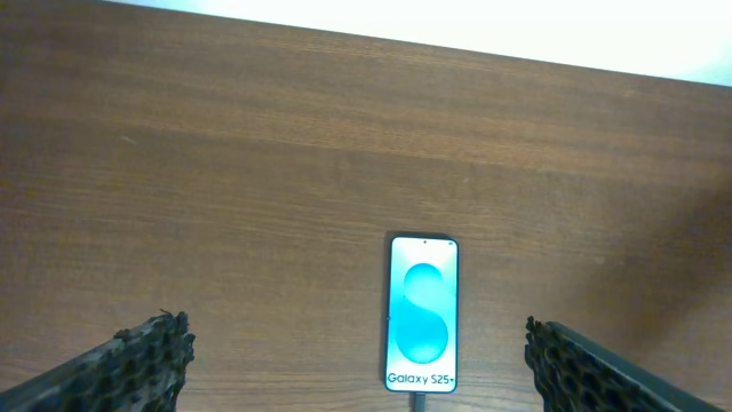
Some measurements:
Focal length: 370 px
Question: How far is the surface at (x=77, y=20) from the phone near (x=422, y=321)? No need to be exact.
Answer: 51 cm

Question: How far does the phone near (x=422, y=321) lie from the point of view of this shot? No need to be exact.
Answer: 39 cm

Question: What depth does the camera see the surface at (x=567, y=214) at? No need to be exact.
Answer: 44 cm

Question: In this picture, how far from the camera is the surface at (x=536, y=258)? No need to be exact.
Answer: 43 cm

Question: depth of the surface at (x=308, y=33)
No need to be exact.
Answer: 45 cm

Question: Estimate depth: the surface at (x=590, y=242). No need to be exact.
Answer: 44 cm

